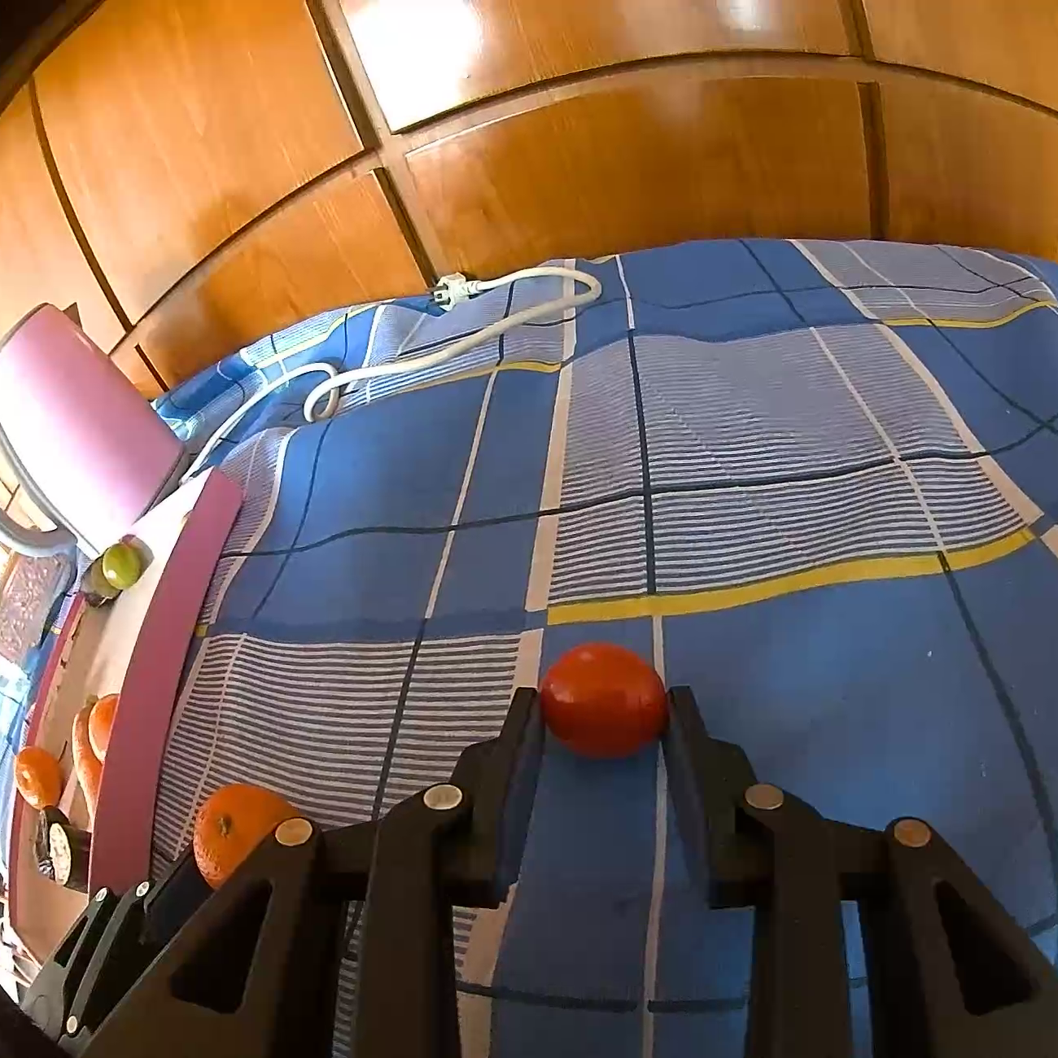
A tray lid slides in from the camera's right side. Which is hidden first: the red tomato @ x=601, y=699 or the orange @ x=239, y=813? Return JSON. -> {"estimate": "the red tomato"}
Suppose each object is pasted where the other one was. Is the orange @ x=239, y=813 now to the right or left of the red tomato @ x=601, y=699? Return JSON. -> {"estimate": "right"}
